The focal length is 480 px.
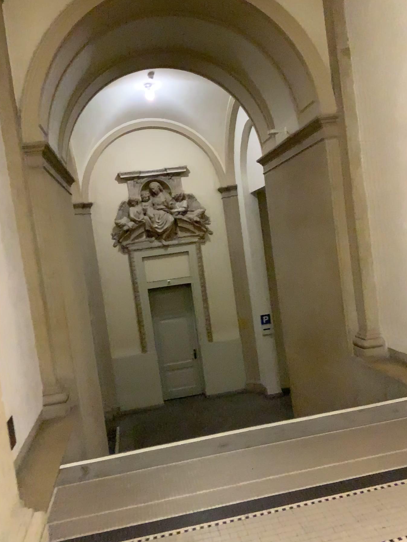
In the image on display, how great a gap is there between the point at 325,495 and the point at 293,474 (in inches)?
10.6

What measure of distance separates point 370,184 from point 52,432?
12.2ft

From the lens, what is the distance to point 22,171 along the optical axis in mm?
4445

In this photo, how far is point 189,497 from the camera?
271 cm

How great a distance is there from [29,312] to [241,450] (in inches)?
89.6

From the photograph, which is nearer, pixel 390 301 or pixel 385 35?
pixel 385 35

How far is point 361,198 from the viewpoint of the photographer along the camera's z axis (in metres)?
4.88

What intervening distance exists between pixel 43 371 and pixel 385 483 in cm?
315

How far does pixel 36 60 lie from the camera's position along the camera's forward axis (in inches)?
181

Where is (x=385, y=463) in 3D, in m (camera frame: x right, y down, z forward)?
(1.06, 1.13, 2.79)

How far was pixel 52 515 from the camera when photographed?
2.74 m

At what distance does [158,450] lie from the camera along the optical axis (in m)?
3.38

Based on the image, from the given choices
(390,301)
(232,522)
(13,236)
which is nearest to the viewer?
(232,522)

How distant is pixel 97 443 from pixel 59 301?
1.45 meters

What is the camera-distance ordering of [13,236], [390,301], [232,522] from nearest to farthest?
[232,522], [13,236], [390,301]

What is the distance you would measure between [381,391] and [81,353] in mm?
3061

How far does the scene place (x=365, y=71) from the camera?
452 cm

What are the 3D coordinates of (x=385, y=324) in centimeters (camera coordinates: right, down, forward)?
(190, 55, 497)

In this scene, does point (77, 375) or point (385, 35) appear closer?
point (385, 35)

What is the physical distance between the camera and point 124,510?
266 centimetres

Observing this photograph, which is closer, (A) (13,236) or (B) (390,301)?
(A) (13,236)

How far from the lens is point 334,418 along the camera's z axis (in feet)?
11.6

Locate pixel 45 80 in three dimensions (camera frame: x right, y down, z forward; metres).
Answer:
(-1.55, -1.86, 4.70)
